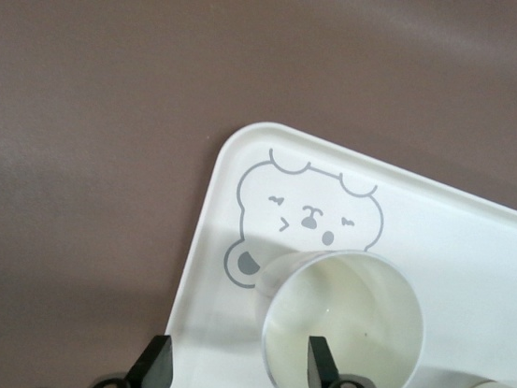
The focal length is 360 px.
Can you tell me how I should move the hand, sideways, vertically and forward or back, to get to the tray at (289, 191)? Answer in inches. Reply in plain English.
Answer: In gripper coordinates, the offset from the fingertips to the tray is 1.1 inches to the right, 3.1 inches up and 3.0 inches forward.
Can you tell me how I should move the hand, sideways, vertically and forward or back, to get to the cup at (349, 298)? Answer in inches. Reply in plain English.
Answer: In gripper coordinates, the offset from the fingertips to the cup at (349, 298) is 2.5 inches to the right, 0.6 inches up and 2.3 inches forward.
